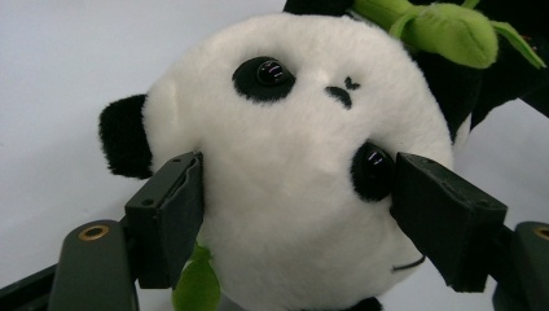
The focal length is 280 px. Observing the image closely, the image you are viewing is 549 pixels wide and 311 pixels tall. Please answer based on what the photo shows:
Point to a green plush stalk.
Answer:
(447, 30)

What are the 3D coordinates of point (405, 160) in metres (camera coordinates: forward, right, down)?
(0.084, 0.039, 0.001)

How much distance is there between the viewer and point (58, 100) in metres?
0.172

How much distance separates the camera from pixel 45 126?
0.524ft

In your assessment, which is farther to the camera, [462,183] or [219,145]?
[219,145]

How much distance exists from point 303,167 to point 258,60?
0.047 meters

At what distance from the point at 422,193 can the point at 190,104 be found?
8.8 cm

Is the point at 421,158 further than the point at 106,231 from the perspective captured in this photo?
Yes

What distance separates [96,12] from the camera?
229 millimetres

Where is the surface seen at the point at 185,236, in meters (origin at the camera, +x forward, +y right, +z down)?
(0.077, -0.024, 0.022)

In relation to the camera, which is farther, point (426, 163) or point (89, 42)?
point (89, 42)

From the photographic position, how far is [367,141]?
0.303 ft

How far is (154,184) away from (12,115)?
14.8 cm

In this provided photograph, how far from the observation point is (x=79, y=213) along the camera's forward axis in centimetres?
14.0

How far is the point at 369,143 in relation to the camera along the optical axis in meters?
0.093

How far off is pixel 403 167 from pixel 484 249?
0.098 feet

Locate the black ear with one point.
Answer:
[122, 136]

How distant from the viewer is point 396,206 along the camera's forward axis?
90mm

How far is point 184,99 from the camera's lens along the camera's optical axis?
0.112m
